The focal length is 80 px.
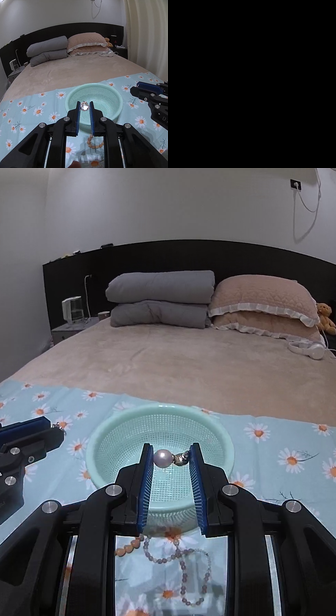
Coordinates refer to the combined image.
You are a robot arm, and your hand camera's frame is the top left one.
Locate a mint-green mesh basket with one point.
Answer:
(115, 114)

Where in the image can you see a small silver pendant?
(84, 107)

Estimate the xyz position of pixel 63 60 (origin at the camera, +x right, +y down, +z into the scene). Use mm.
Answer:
(-280, -324, 1032)

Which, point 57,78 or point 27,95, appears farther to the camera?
point 57,78

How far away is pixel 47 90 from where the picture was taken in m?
0.47

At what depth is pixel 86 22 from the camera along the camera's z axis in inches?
49.06

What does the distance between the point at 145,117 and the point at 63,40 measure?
122.5cm

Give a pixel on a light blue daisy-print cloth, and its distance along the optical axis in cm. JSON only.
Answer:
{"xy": [24, 116], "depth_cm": 29.9}

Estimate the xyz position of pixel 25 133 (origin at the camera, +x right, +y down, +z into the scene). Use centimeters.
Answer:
(-25.1, 21.3, 22.3)

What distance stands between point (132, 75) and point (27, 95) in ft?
2.62

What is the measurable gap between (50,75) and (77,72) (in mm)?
239

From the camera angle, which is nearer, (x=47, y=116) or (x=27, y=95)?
(x=47, y=116)

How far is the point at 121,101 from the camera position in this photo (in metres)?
0.25

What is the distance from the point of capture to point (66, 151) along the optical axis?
185 mm

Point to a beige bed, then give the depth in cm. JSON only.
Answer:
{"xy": [72, 72], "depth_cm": 66.5}

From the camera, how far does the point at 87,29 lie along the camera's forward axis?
1298 mm

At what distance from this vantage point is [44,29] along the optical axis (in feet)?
3.61

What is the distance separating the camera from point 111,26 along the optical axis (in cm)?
135.0

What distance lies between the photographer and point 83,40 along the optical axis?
1.08 metres

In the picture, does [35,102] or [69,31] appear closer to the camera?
[35,102]

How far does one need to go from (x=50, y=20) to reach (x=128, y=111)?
1.76 metres
